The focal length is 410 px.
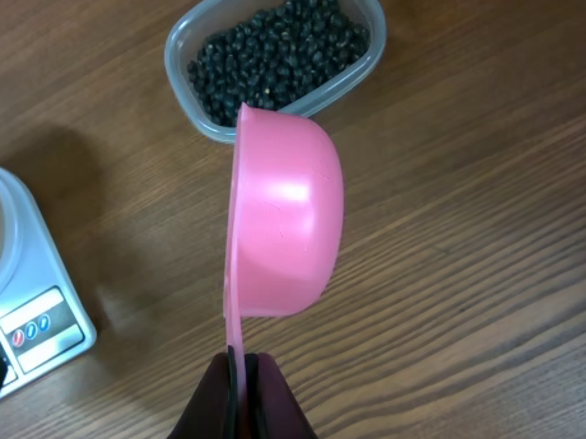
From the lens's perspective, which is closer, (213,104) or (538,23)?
(213,104)

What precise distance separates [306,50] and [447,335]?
25.3 centimetres

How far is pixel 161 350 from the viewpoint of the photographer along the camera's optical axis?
1.152 ft

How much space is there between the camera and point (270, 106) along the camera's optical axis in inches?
12.55

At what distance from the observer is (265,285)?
3.80 inches

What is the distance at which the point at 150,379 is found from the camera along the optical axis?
0.35 meters

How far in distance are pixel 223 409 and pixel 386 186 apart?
1.037 feet

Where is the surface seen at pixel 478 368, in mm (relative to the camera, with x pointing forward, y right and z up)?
(341, 144, -117)

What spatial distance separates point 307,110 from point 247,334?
190mm

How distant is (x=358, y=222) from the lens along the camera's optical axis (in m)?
0.36

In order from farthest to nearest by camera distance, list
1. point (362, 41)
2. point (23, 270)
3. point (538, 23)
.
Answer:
point (538, 23) > point (23, 270) > point (362, 41)

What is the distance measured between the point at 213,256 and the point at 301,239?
0.911 feet

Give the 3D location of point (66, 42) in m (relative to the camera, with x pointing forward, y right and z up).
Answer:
(0.397, -0.231, 0.182)

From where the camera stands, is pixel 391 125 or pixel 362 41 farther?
pixel 391 125

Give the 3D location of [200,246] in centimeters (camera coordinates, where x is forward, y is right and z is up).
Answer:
(36.3, -8.3, -2.4)

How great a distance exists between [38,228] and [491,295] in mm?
390

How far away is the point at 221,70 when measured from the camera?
0.33 meters

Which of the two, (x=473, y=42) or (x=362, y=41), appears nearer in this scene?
(x=362, y=41)

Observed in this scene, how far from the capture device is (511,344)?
13.49 inches

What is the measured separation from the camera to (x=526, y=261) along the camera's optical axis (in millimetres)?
351

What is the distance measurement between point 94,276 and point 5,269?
7.4 centimetres

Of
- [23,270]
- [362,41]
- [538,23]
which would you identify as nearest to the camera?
[362,41]

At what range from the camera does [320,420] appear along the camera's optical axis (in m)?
0.34
